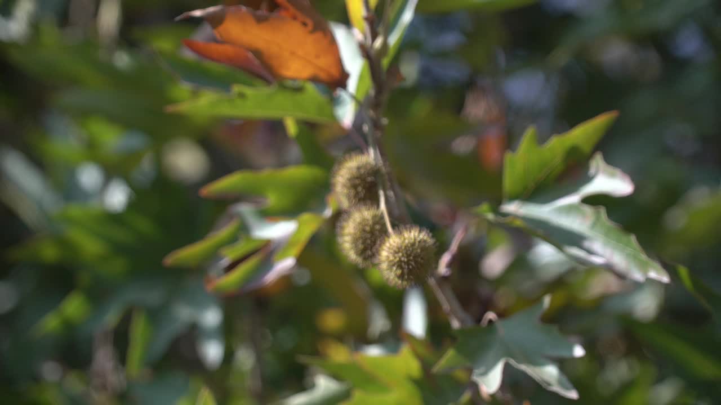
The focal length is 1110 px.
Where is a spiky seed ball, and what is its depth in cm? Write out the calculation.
Location: (362, 234)
Opposite edges: (357, 264), (366, 205)
Apparent size = √((366 - 357)² + (264 - 205)²) = 60 px
True size ≈ 2.5 cm
Distance = focal length · true size / apparent size = 1110 · 2.5 / 60 = 46.2 cm
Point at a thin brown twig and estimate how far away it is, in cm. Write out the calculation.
Location: (451, 252)
Opposite edges: (439, 276), (466, 223)
Apparent size = √((466 - 439)² + (276 - 223)²) = 59 px
True size ≈ 2.5 cm
Distance = focal length · true size / apparent size = 1110 · 2.5 / 59 = 47.0 cm
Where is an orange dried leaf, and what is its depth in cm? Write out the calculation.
Location: (280, 39)
Opposite edges: (185, 13), (347, 73)
Apparent size = √((347 - 185)² + (73 - 13)²) = 173 px
True size ≈ 6.9 cm
Distance = focal length · true size / apparent size = 1110 · 6.9 / 173 = 44.3 cm
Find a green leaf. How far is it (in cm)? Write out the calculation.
Location: (260, 103)
Opposite edges: (168, 106), (331, 103)
Apparent size = √((331 - 168)² + (106 - 103)²) = 163 px
True size ≈ 7.0 cm
Distance = focal length · true size / apparent size = 1110 · 7.0 / 163 = 47.7 cm
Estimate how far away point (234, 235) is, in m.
0.493
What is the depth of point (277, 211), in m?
0.493
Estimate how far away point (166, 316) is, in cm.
63.5
